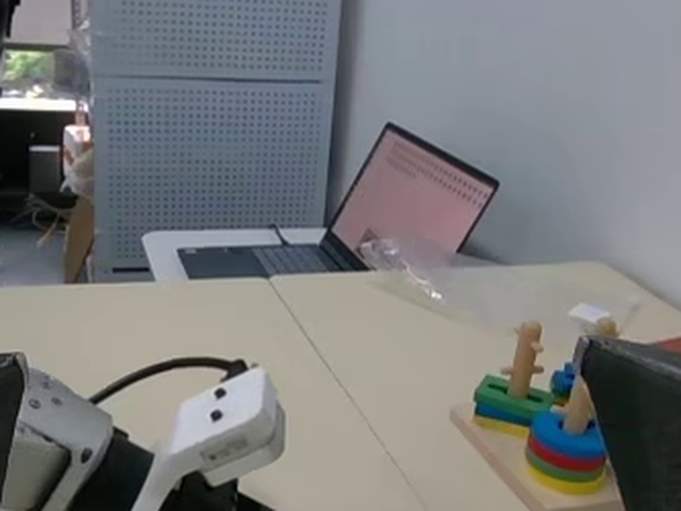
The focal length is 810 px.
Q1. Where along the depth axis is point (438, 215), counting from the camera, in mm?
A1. approximately 1143 mm

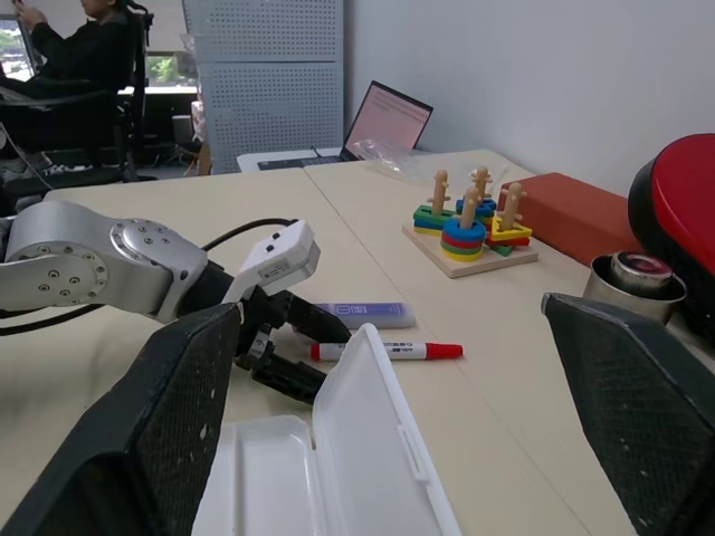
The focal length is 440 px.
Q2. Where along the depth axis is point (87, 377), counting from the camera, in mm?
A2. approximately 344 mm

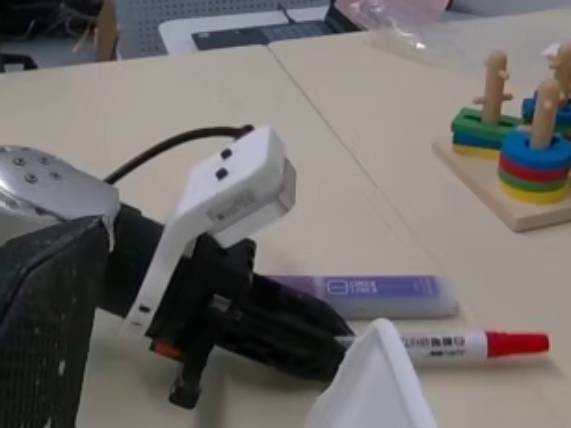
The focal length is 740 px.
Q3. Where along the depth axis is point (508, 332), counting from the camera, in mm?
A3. approximately 410 mm

